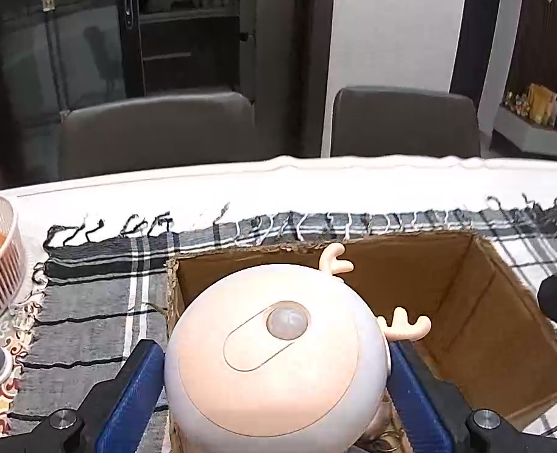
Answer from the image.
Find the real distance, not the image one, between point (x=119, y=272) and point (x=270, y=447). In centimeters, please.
I get 39.2 cm.
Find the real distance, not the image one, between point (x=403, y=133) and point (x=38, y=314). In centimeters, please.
I get 72.1 cm.
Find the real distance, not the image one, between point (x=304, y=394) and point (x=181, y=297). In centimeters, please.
I get 16.0 cm.
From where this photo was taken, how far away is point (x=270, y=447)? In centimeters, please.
About 8.5 cm.
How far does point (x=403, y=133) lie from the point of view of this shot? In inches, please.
It's roughly 29.1 in from the lens.
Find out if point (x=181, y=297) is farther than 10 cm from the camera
yes
